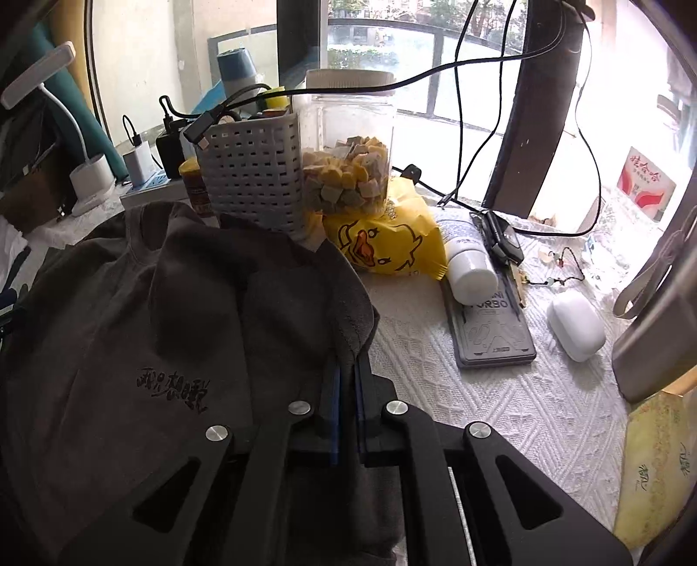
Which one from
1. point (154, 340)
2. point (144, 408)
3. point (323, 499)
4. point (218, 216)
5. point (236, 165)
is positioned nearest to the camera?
point (323, 499)

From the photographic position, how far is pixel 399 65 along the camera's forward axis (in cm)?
121.5

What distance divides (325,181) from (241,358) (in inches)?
5.22

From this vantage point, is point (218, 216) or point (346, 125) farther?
point (218, 216)

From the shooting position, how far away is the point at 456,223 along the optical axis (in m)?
0.202

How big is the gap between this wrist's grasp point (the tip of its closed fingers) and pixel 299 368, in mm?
31

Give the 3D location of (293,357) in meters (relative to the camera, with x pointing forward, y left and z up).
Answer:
(0.146, 0.029, -0.041)

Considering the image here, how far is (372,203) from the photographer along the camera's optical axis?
0.625 feet

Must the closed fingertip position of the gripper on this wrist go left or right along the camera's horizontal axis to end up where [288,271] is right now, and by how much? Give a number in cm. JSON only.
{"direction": "left", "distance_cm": 4.1}

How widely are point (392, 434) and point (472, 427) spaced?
0.024 meters

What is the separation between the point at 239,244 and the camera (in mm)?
184

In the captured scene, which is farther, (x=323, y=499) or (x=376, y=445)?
(x=323, y=499)

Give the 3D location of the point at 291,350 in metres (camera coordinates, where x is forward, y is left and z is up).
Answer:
(0.149, 0.031, -0.038)

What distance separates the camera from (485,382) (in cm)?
14.7

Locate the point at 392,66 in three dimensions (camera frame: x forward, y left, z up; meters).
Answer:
(1.232, -0.290, 1.349)

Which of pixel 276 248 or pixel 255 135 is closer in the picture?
pixel 255 135

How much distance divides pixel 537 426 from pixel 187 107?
223.9 centimetres

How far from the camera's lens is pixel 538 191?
0.945 feet

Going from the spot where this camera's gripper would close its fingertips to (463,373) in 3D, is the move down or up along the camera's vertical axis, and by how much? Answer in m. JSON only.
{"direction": "down", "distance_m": 0.020}

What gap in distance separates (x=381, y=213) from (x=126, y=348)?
225 mm

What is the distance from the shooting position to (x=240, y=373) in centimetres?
14.1

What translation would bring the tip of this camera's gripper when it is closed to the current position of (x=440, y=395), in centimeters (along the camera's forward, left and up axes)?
(1.5, -5.6, -3.0)

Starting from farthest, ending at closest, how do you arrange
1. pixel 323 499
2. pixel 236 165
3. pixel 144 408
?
pixel 236 165 > pixel 144 408 > pixel 323 499

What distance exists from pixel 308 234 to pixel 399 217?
86mm

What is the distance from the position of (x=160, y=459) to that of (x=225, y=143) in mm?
219

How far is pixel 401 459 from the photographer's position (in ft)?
0.200

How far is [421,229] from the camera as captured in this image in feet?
0.601
